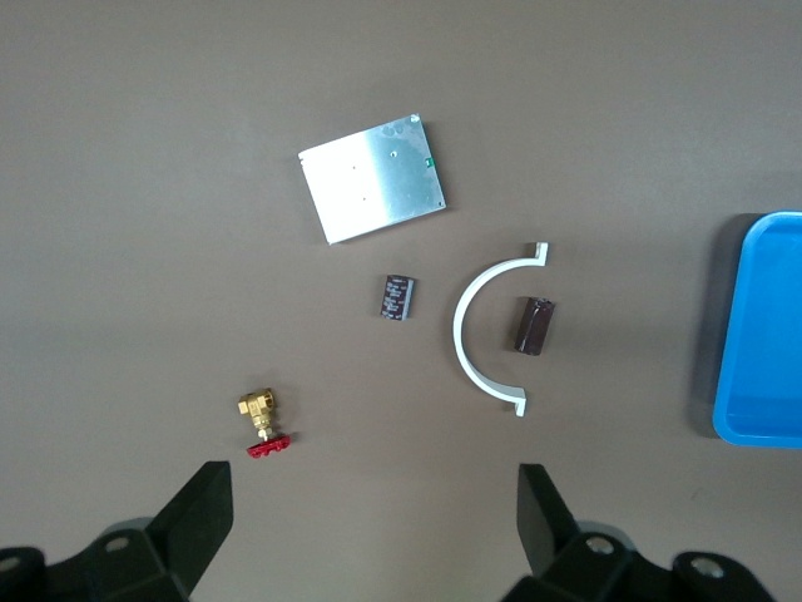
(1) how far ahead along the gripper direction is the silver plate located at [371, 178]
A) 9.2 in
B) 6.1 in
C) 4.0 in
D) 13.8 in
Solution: D)
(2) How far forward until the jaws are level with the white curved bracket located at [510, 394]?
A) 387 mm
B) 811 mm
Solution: A)
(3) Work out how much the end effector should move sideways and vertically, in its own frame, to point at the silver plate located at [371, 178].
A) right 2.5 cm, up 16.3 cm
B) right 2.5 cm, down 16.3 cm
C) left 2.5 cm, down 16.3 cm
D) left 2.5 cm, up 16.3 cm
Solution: D)
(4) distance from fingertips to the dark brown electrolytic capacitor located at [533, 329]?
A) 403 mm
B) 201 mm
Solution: A)
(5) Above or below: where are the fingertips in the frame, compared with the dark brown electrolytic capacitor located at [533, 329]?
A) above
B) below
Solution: B)
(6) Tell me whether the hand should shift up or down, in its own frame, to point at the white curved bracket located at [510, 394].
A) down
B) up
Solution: A)
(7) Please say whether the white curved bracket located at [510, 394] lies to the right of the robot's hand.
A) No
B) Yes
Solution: B)
